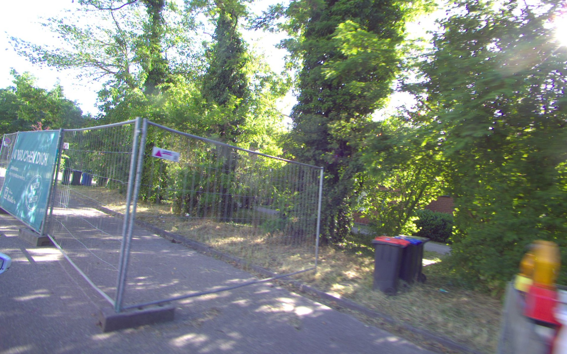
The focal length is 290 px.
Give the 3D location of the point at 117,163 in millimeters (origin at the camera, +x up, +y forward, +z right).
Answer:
(947, 13613, -7815)

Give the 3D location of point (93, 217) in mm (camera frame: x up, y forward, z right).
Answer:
(-943, 8845, -5798)

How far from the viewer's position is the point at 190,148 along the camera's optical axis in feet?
35.5

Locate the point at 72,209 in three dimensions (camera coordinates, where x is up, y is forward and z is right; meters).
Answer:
(-0.78, 9.59, -7.00)

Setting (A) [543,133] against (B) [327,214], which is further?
(B) [327,214]

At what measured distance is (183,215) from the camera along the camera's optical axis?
34.3 feet

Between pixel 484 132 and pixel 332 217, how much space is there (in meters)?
4.19

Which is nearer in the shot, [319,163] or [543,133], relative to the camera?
[543,133]

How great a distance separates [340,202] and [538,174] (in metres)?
3.86

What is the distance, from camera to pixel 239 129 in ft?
32.1

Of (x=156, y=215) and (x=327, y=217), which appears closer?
(x=327, y=217)

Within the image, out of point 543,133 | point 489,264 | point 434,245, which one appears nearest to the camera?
point 543,133

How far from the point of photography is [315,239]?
7.50m

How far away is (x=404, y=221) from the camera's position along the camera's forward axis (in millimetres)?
10395

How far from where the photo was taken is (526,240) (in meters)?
4.42

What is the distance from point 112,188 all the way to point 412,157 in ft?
47.0

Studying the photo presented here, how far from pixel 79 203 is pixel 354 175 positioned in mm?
10819

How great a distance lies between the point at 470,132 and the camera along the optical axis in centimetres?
398

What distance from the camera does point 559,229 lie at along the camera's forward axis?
15.5 ft

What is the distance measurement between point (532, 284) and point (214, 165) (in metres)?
8.13

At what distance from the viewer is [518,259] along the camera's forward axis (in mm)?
4575

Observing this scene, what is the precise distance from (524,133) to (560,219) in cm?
137

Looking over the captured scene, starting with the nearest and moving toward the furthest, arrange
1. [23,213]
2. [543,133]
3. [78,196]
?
[543,133], [23,213], [78,196]
